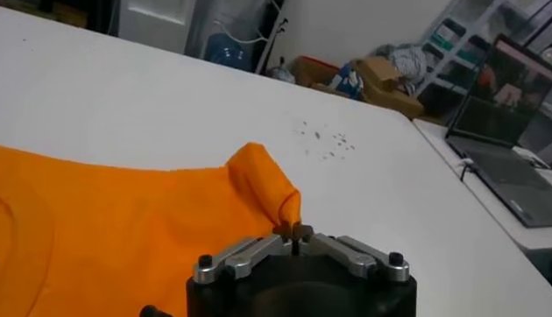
(1) Which is more close to camera, the shirt seen at 125,224 or the surface at 46,104?
Solution: The shirt seen at 125,224
(2) At what distance from the camera does the surface at 359,52 appear?
Solution: About 2.18 meters
(3) What's the z-distance of the surface at 413,207 from the camera?
Solution: About 0.45 meters
